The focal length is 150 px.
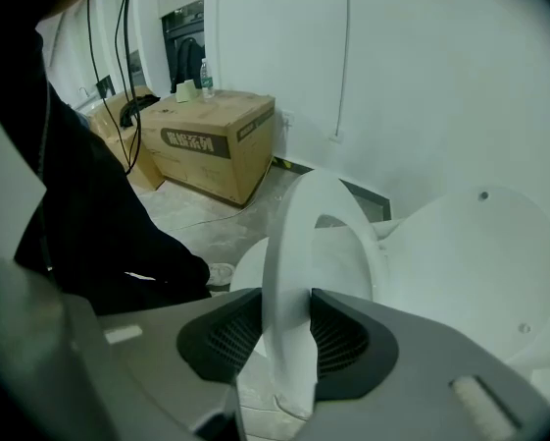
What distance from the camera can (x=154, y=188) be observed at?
951 millimetres

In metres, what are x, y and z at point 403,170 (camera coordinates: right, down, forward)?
(0.830, -0.334, 0.733)

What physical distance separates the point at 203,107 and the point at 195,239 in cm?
69.2

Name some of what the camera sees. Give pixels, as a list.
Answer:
- seat (288,248)

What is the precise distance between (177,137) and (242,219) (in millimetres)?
552

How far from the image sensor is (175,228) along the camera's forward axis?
0.839 m

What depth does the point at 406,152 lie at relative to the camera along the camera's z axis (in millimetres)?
645

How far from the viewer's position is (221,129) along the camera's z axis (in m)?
0.483

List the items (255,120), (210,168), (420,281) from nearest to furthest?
1. (420,281)
2. (255,120)
3. (210,168)

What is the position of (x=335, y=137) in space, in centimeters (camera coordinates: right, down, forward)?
(36.8, -51.6, 80.3)

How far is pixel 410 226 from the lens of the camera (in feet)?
0.951

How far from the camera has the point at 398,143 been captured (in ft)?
2.081

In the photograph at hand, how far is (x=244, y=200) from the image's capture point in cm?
88.8

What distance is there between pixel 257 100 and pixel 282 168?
22.03 inches

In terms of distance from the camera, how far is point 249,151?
69.3 centimetres

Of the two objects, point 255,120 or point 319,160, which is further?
point 319,160

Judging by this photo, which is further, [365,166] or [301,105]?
[365,166]

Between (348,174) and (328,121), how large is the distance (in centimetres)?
40.0
